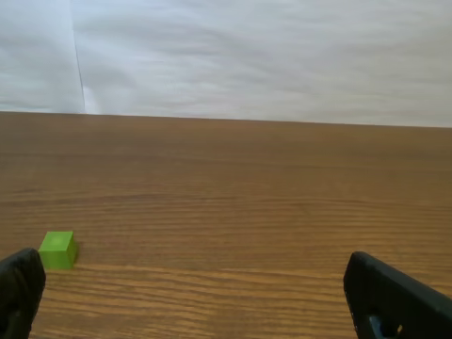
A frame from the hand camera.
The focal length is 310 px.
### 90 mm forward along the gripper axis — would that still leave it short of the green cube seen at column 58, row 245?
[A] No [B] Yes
B

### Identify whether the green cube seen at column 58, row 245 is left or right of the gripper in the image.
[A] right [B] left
B

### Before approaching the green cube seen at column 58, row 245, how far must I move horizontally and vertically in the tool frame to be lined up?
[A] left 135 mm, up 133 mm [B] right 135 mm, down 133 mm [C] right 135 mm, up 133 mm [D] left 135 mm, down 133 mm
D

